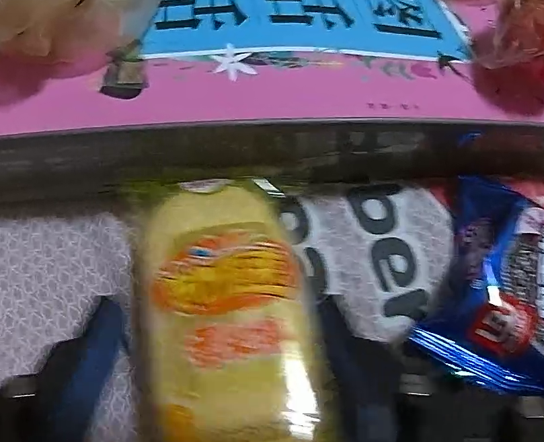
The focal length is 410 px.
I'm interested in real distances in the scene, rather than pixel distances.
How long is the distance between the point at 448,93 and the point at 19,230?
0.176 meters

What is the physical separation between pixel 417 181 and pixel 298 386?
91 mm

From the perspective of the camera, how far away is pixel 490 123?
123 mm

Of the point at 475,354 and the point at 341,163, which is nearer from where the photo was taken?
the point at 475,354

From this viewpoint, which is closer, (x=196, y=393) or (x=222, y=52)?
(x=196, y=393)

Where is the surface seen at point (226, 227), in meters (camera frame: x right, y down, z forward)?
(-0.011, 0.002, 0.104)

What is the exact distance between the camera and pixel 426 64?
0.169 meters

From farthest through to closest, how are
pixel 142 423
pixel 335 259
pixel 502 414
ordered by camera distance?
1. pixel 335 259
2. pixel 142 423
3. pixel 502 414

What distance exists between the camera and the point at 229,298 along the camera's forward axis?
0.309 feet

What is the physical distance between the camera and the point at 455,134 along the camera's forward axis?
126mm

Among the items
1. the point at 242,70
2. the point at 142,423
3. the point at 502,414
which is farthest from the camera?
the point at 242,70

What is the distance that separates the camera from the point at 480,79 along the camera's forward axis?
171mm

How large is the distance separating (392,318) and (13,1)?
0.159 metres

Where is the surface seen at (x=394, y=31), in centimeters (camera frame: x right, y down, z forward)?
(6.0, -8.7, 17.6)

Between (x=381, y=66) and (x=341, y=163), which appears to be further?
(x=381, y=66)

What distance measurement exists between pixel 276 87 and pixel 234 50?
0.082 ft

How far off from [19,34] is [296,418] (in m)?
0.147

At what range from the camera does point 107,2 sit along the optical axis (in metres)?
0.135

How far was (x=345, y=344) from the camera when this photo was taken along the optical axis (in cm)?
9.3

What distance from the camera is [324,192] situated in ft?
0.459

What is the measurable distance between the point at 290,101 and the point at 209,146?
4.8cm

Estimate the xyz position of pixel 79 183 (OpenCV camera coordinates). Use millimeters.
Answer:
(-59, -11, 118)

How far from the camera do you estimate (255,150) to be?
11.9 centimetres
